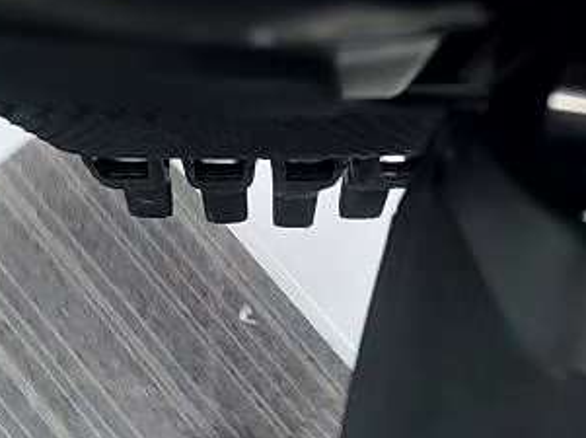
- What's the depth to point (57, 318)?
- About 23.4 inches.
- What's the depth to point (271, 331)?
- About 23.8 inches.
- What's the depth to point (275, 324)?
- About 23.9 inches.
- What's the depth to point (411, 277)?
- About 2.2 inches.
